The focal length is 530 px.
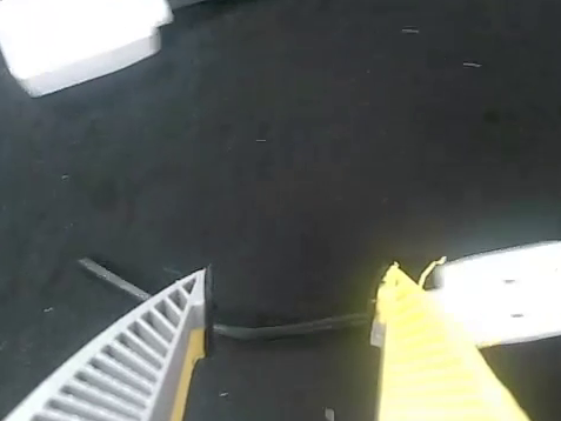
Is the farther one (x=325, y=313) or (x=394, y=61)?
(x=394, y=61)

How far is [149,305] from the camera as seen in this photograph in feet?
0.357

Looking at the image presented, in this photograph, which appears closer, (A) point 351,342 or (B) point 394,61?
(A) point 351,342

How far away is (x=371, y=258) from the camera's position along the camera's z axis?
204mm

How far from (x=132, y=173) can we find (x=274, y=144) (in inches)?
2.20

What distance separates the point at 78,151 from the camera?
201 mm

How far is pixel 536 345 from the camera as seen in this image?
0.204m

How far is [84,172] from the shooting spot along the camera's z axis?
200 millimetres

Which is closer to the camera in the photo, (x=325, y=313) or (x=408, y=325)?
(x=408, y=325)

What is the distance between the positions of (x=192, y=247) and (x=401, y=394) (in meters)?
0.124

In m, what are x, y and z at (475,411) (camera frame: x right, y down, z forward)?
(0.029, 0.030, 0.082)

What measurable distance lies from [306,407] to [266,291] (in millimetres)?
43

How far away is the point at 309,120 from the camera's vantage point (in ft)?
0.699

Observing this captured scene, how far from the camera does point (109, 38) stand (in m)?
0.195

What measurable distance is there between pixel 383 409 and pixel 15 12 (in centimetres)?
18.4

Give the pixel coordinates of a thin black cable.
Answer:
[274,331]

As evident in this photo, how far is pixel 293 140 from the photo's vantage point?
21.1 cm

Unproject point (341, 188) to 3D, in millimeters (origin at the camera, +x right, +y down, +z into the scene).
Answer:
(24, -8, 209)
